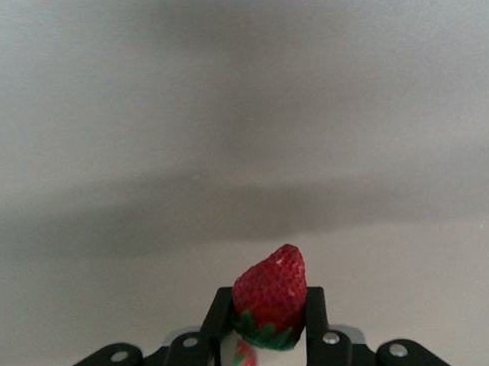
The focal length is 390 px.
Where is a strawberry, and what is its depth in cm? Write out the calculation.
Location: (268, 294)
Edge pixels: (269, 256), (269, 348)
Size in the image = 348 - 256 = 92 px
Real size: about 3.4 cm
Distance = focal length * real size / size in the image = 390 * 3.4 / 92 = 14.4 cm
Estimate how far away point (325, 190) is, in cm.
22.3
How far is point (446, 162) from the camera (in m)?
0.215
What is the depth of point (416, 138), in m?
0.209
